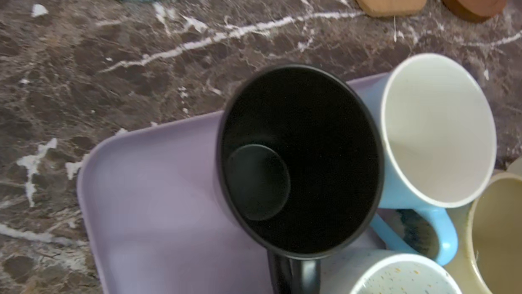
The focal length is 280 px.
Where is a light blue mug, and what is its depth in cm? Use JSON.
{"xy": [427, 102], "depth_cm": 19.0}
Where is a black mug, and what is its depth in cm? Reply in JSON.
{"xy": [298, 151], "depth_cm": 21.3}
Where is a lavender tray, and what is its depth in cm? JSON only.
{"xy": [177, 260], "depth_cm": 20.9}
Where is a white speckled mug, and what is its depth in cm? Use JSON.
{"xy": [388, 293], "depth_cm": 22.0}
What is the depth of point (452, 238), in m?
0.16
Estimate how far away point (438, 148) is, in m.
0.20
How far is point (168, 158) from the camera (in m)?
0.21
